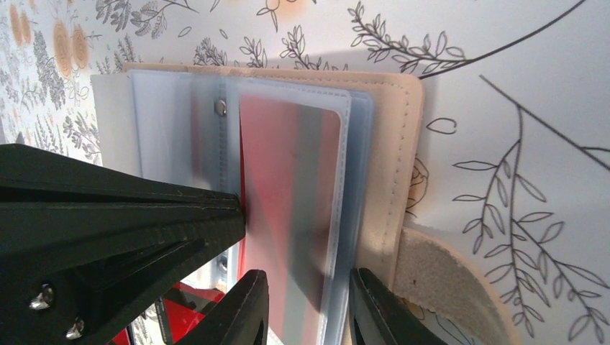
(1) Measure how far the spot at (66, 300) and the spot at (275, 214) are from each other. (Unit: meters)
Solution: roughly 0.071 meters
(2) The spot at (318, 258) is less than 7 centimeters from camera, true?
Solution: No
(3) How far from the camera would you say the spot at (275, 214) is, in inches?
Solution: The camera is 4.3 inches from the spot at (275, 214).
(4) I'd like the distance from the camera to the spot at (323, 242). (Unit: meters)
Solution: It's about 0.096 meters away.
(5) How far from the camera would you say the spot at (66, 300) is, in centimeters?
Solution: That's 9.7 centimeters.
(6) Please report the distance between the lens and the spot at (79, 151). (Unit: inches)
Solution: The depth is 10.4 inches.
